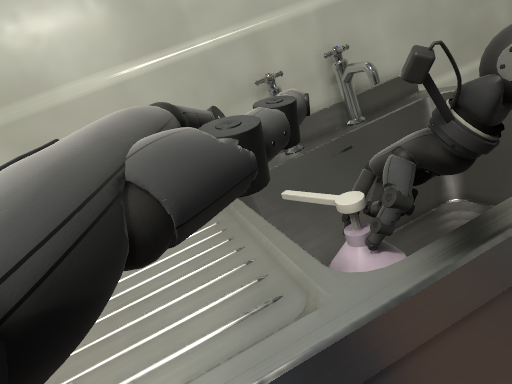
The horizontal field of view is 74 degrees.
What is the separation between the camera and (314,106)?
2.843 ft

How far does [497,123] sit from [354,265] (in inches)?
7.85

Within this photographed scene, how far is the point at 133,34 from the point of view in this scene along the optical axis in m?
0.717

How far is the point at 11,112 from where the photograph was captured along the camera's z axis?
0.677 meters

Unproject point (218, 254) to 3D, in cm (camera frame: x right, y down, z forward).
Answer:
(-4.9, 8.2, 44.9)

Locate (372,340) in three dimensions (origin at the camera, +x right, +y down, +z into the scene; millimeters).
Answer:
(83, 106, 244)

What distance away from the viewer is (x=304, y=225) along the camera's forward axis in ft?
2.608

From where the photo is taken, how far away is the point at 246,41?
78.8 centimetres

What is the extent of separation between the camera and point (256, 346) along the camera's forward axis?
0.838 feet

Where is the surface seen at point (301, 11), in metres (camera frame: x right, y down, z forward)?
(0.108, -0.430, 0.814)

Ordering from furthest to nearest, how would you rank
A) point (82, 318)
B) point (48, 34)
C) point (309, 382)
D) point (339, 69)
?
1. point (339, 69)
2. point (48, 34)
3. point (309, 382)
4. point (82, 318)

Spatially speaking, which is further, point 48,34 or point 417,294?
point 48,34

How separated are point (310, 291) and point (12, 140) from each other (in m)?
0.688

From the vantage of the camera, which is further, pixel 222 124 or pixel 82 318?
pixel 222 124

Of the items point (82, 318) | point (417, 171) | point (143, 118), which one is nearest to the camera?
point (82, 318)

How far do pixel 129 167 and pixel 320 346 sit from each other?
0.653ft

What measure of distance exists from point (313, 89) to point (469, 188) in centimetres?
46.3

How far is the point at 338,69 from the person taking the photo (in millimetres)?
801

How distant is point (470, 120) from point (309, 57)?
59.9 cm

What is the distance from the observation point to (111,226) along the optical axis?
0.073m

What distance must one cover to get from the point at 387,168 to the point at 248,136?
292 millimetres

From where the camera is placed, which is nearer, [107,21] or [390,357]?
[390,357]

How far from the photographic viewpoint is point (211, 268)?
418mm
